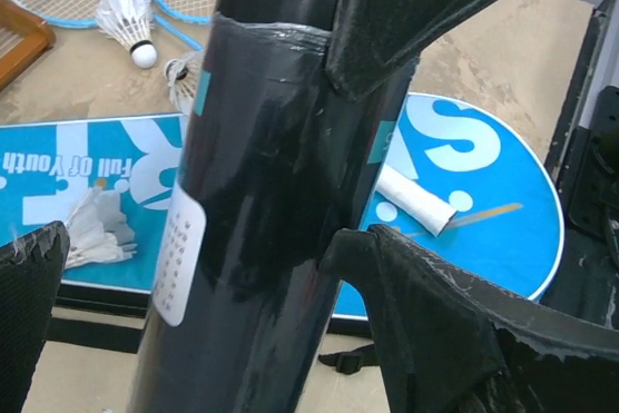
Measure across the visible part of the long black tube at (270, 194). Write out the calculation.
True size ≈ 5.7 cm
Endpoints: (178, 174), (360, 215)
Size in the image = √((360 − 178)² + (215 − 174)²) = 187 px
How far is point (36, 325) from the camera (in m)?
0.097
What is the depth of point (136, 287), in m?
0.390
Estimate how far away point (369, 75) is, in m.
0.121
